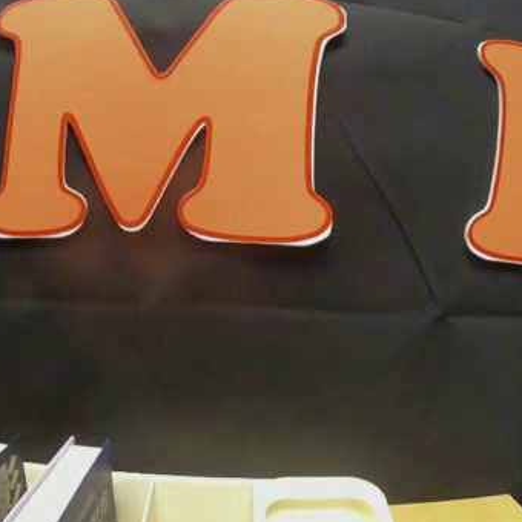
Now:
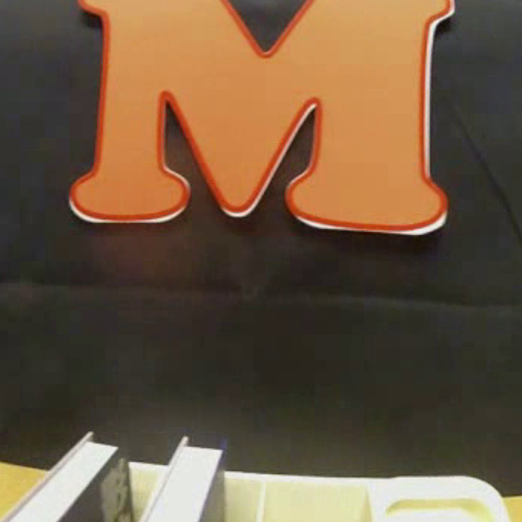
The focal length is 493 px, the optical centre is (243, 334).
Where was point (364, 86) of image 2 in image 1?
[253, 104]
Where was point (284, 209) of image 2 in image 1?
[176, 223]
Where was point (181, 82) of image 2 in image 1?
[82, 103]
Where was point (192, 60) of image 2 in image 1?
[93, 82]
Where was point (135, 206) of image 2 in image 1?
[37, 222]
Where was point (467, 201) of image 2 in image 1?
[355, 212]
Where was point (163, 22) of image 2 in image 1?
[69, 46]
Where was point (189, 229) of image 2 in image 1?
[89, 243]
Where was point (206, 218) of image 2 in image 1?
[104, 233]
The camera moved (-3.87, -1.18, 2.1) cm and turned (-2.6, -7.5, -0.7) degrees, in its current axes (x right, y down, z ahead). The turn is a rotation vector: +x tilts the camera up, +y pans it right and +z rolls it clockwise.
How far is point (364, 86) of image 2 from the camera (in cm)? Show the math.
Match in image 1: (253, 104)
Lens distortion: too large to triangulate
Depth ≈ 35.7 cm
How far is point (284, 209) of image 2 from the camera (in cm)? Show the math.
Match in image 1: (176, 223)
Lens distortion: too large to triangulate
Depth ≈ 41.1 cm
